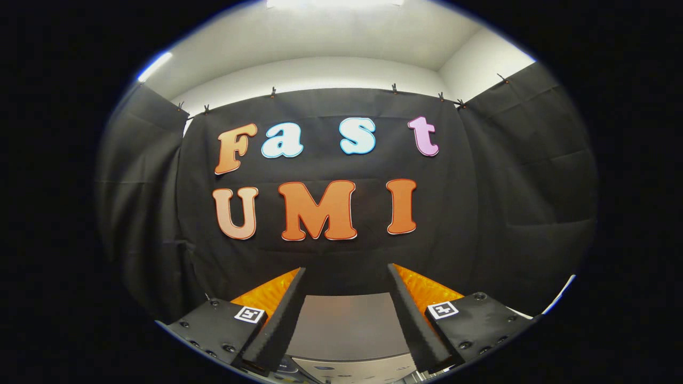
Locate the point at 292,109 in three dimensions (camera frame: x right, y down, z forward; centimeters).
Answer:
(-32.9, -60.0, 88.9)

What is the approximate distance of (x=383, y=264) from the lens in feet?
2.669

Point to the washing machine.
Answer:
(352, 367)

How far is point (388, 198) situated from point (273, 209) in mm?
587

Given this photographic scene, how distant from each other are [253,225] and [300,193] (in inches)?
13.16

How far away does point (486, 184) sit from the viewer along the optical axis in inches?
32.73

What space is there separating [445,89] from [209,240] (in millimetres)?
2374

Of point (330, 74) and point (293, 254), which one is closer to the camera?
point (293, 254)

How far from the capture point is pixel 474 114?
0.893 m

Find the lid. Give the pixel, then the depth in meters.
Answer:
[347,320], 0.358 meters

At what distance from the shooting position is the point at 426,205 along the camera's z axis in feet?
2.798

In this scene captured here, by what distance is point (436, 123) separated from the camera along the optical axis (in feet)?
3.050

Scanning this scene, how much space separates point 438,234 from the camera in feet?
2.759

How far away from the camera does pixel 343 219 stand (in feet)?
2.674

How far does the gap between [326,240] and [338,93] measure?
1.002m

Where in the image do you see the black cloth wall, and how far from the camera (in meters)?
[480,213], 0.857 meters

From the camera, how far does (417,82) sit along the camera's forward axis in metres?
1.092

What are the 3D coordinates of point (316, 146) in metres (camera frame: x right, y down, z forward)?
(-0.157, -0.290, 0.863)

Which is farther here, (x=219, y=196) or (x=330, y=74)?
(x=330, y=74)

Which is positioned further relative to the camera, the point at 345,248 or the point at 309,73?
the point at 309,73
